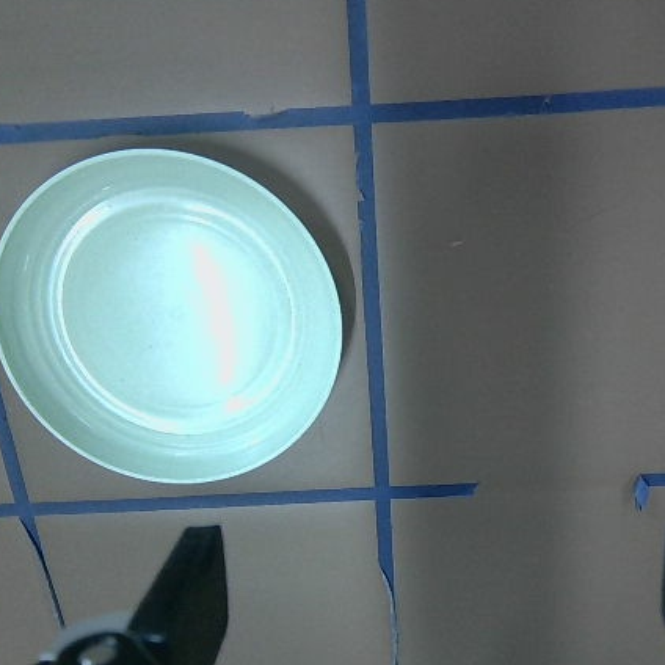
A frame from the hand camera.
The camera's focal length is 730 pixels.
Find the gripper displacement, left-right and up-down in the camera view, that aligns it with the plate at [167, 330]. 15.0 centimetres to the left, 0.1 centimetres up
Does the TCP fall short of the plate after 13 centimetres along its heading? Reply YES or NO. YES
